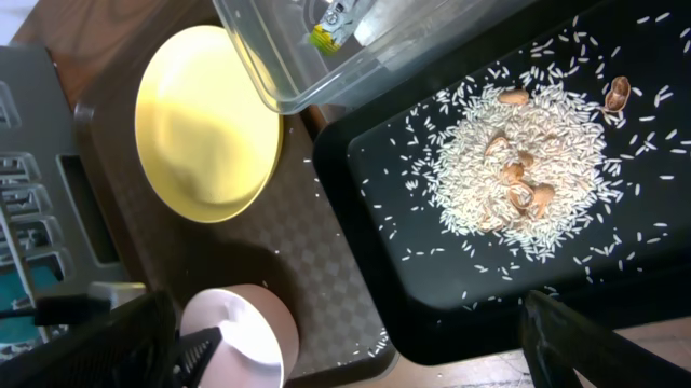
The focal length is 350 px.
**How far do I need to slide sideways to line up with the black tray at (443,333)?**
7.7cm to the right.

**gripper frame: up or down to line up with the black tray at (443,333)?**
Down.

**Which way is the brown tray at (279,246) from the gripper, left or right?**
Left.

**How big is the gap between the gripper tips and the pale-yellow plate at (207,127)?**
30.7cm.

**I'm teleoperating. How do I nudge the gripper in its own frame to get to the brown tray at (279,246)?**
6.1cm to the left, 11.3cm down, 20.9cm forward.

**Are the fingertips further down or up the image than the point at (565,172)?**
Down.

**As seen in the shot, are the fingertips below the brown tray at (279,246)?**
Yes.

